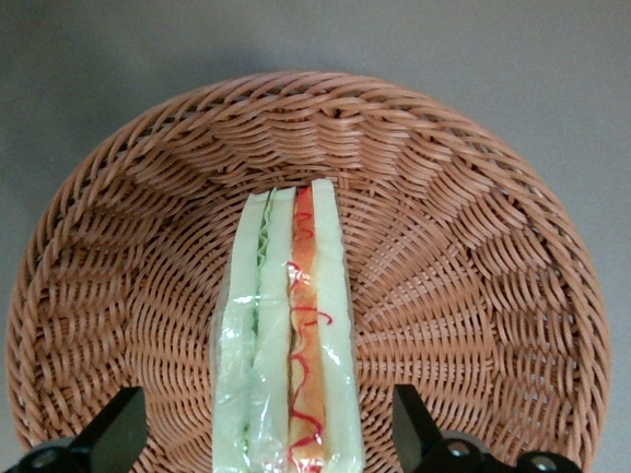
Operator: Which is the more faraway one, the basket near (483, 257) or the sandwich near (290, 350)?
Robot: The basket is the farther one.
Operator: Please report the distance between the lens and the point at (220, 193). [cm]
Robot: Looks like 24.0 centimeters.
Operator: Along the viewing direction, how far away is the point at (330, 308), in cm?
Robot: 16.7 centimeters.
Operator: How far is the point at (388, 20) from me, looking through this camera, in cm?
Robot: 23.9 centimeters.
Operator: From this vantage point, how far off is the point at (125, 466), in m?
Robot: Looks like 0.127 meters.
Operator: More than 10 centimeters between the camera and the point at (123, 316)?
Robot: yep
